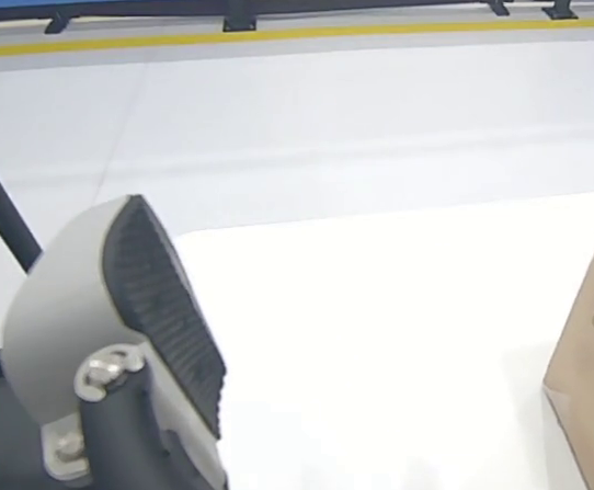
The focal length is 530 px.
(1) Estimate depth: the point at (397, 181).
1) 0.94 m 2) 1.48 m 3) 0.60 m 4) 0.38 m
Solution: 2
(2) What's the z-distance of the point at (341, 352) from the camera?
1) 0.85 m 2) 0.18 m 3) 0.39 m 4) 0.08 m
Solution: 3
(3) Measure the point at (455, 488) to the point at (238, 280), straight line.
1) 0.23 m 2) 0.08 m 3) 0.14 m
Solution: 1
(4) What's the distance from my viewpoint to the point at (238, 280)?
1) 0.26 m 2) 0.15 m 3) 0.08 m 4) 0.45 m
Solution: 4
